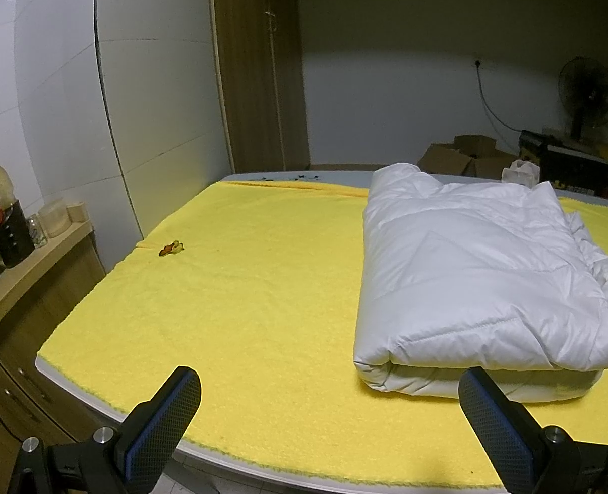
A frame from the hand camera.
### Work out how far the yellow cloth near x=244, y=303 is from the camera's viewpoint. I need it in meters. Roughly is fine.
around 0.45 m

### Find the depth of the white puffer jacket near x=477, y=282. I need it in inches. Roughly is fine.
around 11 in

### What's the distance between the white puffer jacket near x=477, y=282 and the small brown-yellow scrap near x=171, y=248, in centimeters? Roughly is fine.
around 58 cm

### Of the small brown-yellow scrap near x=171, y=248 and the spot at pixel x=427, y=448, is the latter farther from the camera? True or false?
false

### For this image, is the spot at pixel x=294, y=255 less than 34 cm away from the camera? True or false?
false

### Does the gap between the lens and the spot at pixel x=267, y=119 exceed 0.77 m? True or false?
true

